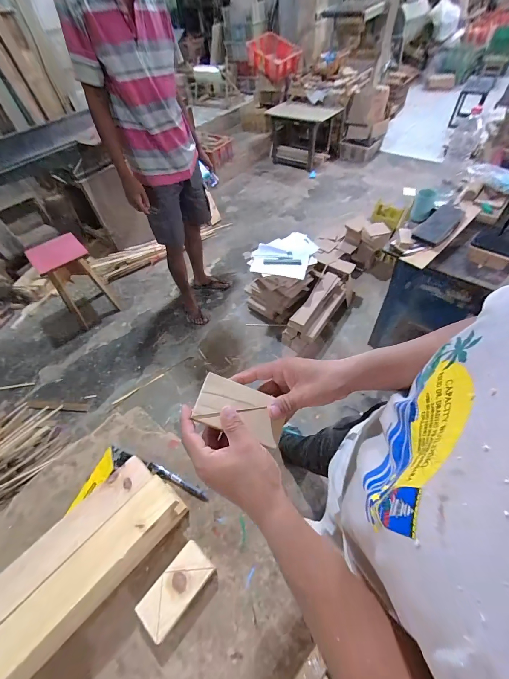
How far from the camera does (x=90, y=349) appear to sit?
5.999 feet

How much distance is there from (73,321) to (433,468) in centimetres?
229.4

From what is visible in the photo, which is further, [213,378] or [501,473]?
[213,378]

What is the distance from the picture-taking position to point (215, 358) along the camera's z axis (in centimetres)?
172.3

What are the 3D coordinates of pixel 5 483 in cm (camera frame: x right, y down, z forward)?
(-112.7, 65.4, 129.0)

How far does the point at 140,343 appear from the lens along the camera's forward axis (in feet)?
6.180

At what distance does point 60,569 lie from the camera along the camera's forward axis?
443 millimetres

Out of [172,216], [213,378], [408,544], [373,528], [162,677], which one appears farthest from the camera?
[172,216]

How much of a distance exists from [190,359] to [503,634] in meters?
1.671

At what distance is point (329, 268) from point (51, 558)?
5.663 ft

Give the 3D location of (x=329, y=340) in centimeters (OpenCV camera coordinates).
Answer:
(46.4, 0.7, 175.6)

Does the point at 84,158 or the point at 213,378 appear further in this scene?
the point at 84,158

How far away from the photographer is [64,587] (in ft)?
1.396

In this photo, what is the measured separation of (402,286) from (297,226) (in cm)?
160.1

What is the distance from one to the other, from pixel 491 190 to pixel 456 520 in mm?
1367

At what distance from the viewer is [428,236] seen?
984mm

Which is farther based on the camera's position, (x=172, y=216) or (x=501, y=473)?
(x=172, y=216)

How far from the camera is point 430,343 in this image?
38.5cm

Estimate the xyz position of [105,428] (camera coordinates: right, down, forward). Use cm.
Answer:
(-35.4, 21.2, 67.6)

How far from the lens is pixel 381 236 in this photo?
1759mm

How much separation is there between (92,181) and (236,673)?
7.600 feet

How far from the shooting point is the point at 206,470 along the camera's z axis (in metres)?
0.311

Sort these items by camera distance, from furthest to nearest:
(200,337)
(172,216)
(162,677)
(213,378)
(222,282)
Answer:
(222,282)
(200,337)
(172,216)
(162,677)
(213,378)
